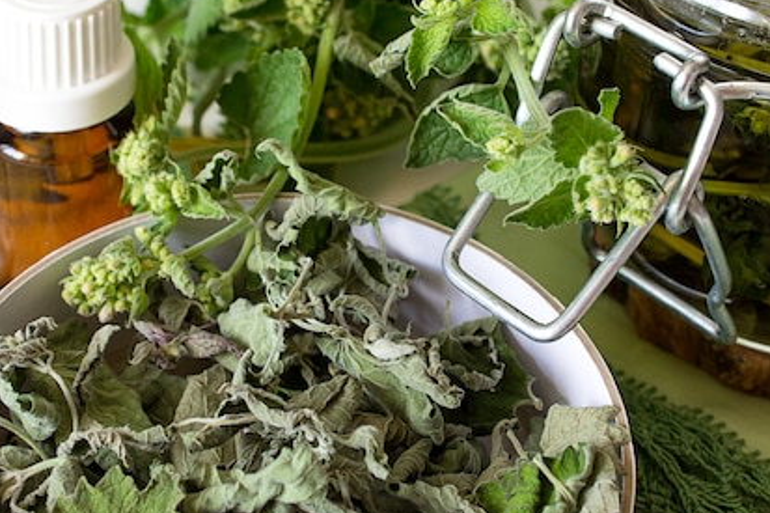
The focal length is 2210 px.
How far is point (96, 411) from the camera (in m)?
0.373
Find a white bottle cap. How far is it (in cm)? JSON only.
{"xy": [55, 45], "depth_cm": 39.9}
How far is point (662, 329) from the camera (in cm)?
43.5
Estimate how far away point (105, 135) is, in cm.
42.0
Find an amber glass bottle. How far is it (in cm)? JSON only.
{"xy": [53, 107], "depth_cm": 40.3}
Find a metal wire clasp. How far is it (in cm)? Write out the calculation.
Location: (670, 202)
Opposite edges: (565, 332), (647, 23)
Size in pixels = sqrt((647 - 565)^2 + (332 - 23)^2) = 320 px
Actual size: about 5.5 cm
Depth = focal length * actual size / size in pixels = 2210 * 5.5 / 320 = 38.0 cm
